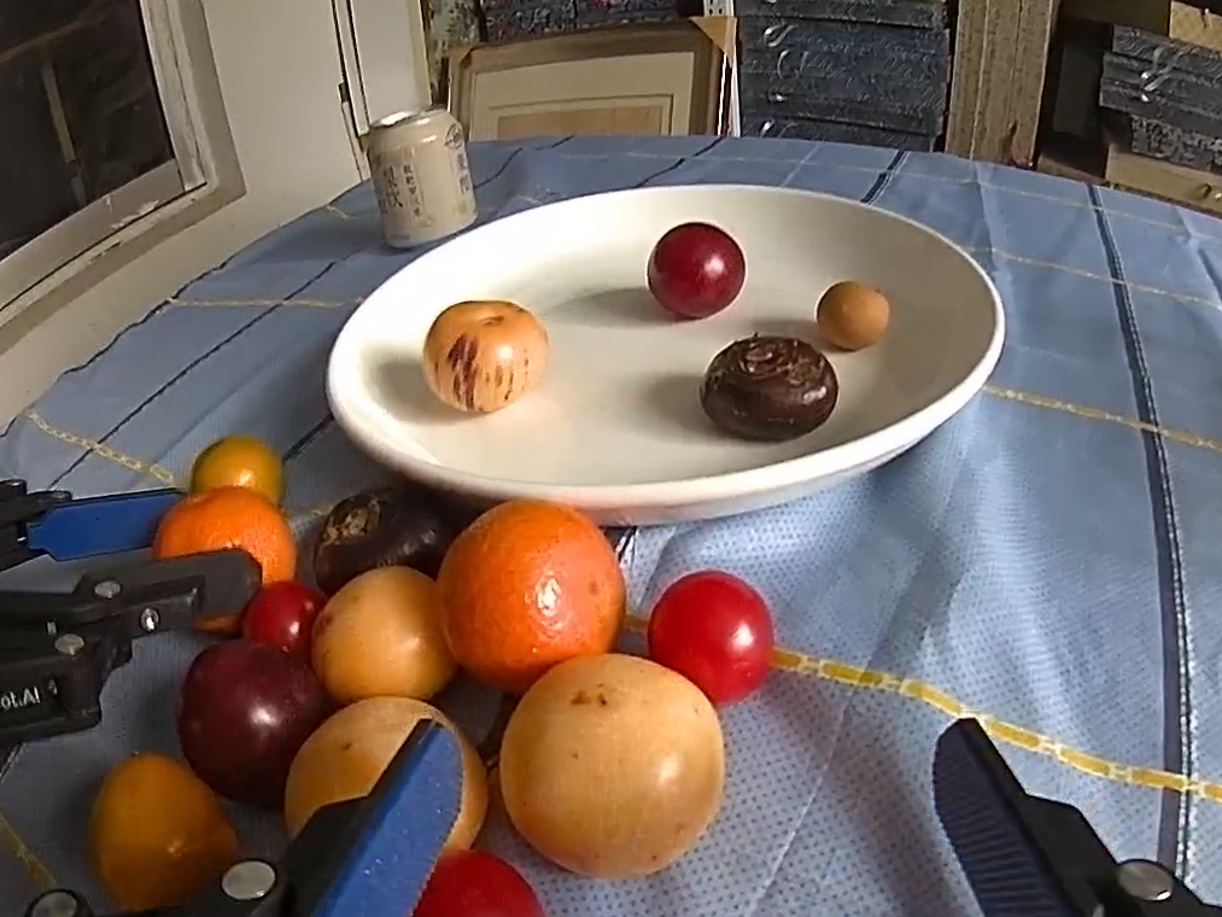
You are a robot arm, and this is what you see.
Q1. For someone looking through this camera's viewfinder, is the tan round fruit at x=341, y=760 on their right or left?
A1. Left.

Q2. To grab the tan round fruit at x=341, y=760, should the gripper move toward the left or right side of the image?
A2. Left.

